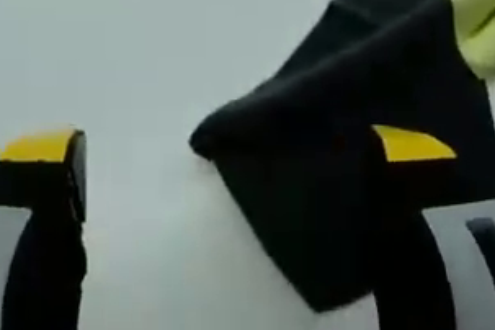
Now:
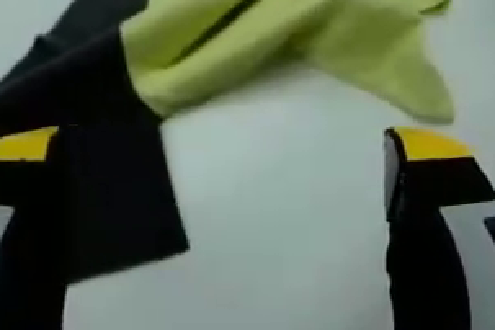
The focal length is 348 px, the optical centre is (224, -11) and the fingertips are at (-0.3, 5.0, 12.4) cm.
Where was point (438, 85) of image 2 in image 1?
out of view
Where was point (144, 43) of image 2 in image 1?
[464, 11]
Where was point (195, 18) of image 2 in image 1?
out of view
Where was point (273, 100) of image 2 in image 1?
out of view
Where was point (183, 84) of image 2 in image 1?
out of view
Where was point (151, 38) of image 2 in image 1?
[468, 6]
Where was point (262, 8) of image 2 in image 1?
out of view
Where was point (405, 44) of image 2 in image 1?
out of view
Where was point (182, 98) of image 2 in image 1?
out of view
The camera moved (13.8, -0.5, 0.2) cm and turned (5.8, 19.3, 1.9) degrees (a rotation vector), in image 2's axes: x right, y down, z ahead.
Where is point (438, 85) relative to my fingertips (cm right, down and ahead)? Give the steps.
In image 1: out of view, so can't triangulate
Depth ≈ 20.6 cm
Right of the camera ≈ 15.2 cm
Down from the camera ≈ 6.9 cm
From the fingertips = (right, down, depth) − fingertips = (15.2, 6.9, 20.6) − (-0.3, 5.0, 12.4) = (15.5, 1.9, 8.2) cm
Between the fingers? no
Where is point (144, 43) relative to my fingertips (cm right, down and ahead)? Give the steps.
In image 1: (464, 11)
Lens distortion: too large to triangulate
Depth ≈ 21.8 cm
Right of the camera ≈ -5.2 cm
Down from the camera ≈ 3.5 cm
From the fingertips = (right, down, depth) − fingertips = (-5.2, 3.5, 21.8) − (-0.3, 5.0, 12.4) = (-4.9, -1.5, 9.4) cm
Between the fingers? no
